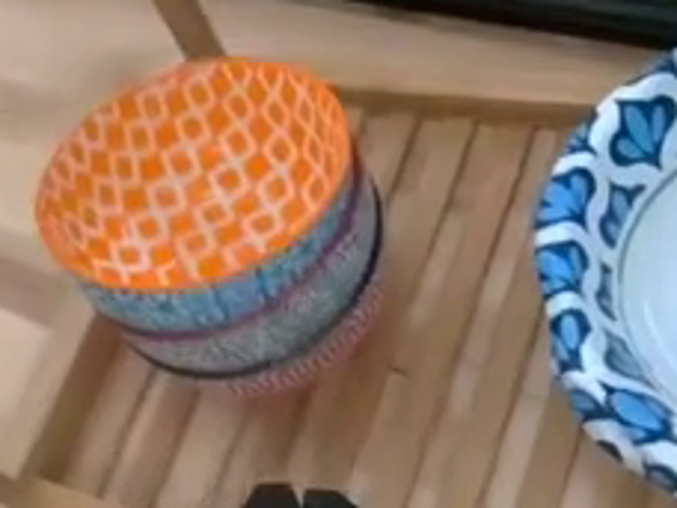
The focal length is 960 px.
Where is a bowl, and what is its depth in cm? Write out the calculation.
Location: (203, 185)
Endpoints: (70, 272), (342, 113)
Size in the image = sqrt((342 - 70)^2 + (272 - 113)^2) = 315 px
True size ≈ 11.3 cm
Depth = focal length * true size / size in the image = 960 * 11.3 / 315 = 34.4 cm
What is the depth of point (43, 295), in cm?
50.9
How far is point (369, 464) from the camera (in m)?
0.397
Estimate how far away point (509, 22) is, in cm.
46.2
